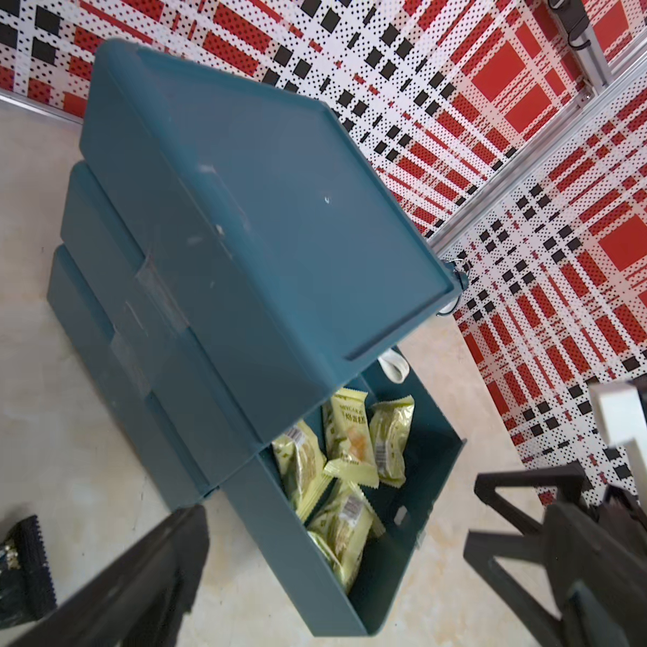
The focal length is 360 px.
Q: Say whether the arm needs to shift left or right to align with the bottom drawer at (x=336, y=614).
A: left
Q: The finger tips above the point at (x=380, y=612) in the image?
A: yes
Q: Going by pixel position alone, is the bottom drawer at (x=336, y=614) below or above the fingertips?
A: below
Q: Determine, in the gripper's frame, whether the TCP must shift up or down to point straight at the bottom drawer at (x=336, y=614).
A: down
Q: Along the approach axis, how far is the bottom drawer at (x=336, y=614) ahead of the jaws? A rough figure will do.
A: 5 centimeters
